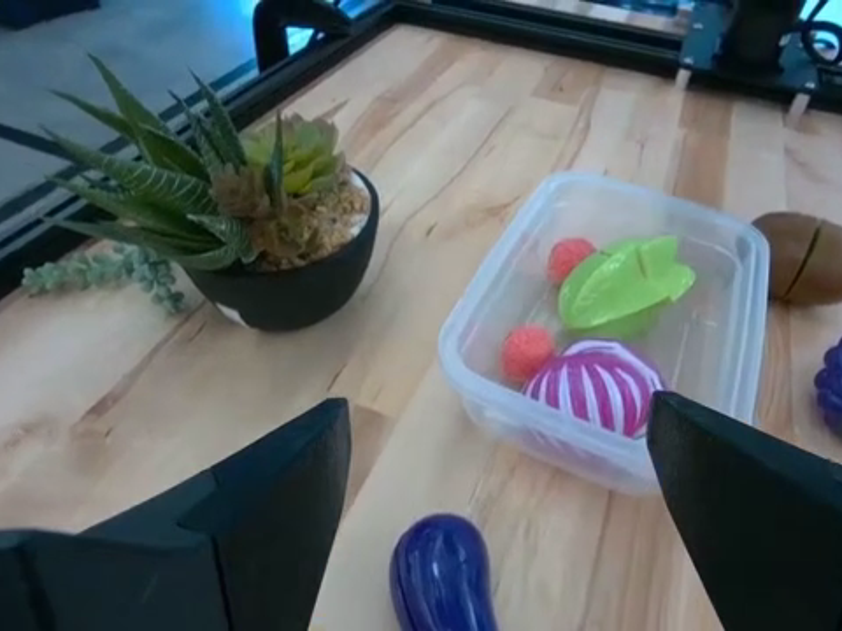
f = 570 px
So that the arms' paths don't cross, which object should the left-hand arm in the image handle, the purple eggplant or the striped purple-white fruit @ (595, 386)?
the purple eggplant

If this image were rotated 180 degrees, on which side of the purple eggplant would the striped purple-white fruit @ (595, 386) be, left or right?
left

